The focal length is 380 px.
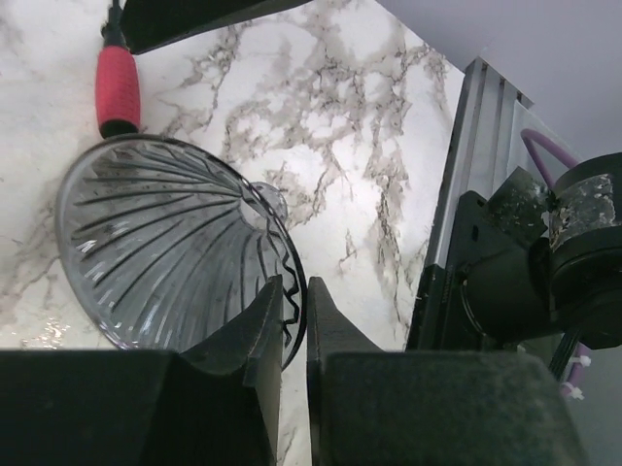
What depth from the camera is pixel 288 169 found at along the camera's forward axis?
25.9 centimetres

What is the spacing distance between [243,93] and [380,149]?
11.7cm

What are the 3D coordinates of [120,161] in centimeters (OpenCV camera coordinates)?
(-10.2, -4.0, 19.9)

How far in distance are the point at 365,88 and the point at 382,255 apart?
15.7cm

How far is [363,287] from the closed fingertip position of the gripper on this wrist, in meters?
0.110

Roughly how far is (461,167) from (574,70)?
0.655 feet

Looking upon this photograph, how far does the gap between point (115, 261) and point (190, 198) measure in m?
0.048

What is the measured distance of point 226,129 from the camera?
247mm

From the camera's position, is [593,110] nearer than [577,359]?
No

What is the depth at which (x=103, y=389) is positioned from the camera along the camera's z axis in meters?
0.032

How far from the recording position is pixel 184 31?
0.139 meters

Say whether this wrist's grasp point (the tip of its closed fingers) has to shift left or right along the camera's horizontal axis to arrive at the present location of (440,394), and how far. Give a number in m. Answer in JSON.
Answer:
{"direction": "right", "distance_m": 0.017}

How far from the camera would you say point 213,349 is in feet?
0.257

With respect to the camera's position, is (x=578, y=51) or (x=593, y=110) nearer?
(x=578, y=51)

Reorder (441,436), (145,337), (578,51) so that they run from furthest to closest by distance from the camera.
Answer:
(578,51), (145,337), (441,436)

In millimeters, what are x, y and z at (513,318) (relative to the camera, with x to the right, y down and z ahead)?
(128, 52, 242)

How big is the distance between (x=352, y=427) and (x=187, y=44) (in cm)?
28.7

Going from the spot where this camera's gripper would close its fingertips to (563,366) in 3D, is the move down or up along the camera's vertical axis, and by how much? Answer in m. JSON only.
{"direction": "down", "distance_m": 0.050}

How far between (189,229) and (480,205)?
0.843ft

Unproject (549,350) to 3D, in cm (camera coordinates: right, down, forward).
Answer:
(19.3, 9.3, 31.0)

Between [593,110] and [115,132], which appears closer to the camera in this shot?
[115,132]

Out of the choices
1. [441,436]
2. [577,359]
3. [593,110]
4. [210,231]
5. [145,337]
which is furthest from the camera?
[593,110]

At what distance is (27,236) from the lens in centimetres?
17.2

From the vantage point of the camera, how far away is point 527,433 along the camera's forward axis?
0.097 ft

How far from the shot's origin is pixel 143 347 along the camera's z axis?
0.176m

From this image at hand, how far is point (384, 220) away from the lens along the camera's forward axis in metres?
0.283

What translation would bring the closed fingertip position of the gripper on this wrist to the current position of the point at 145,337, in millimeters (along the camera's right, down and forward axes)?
(-73, 28, 29)
